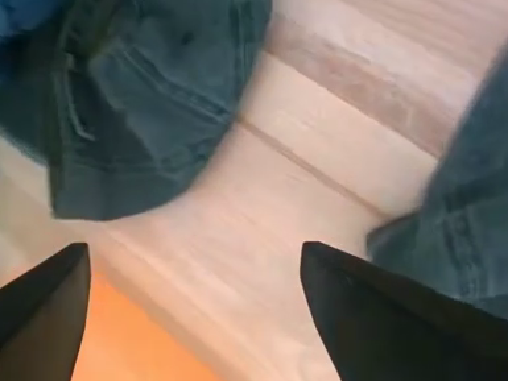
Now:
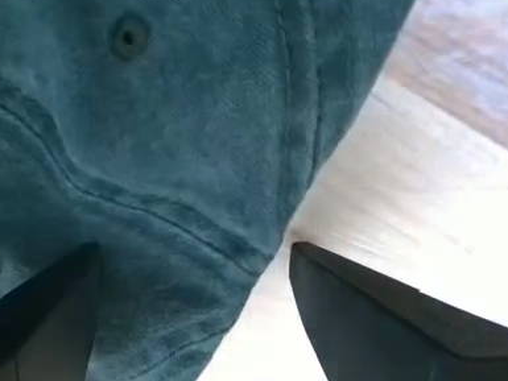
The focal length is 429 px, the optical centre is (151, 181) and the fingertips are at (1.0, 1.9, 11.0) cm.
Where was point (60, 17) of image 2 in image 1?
[164, 35]
